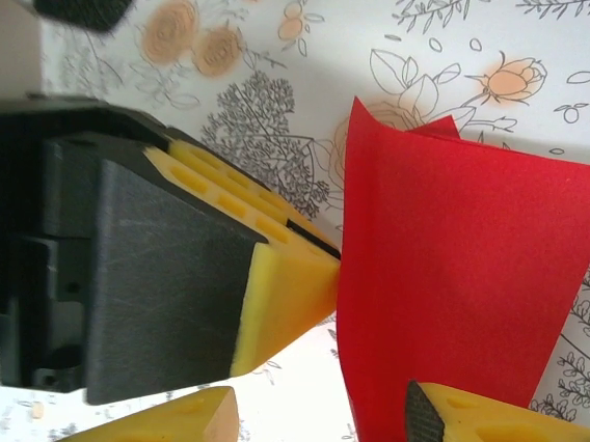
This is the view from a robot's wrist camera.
the creased red paper sheet located at (x=472, y=239) distance from fingertips - 0.076 meters
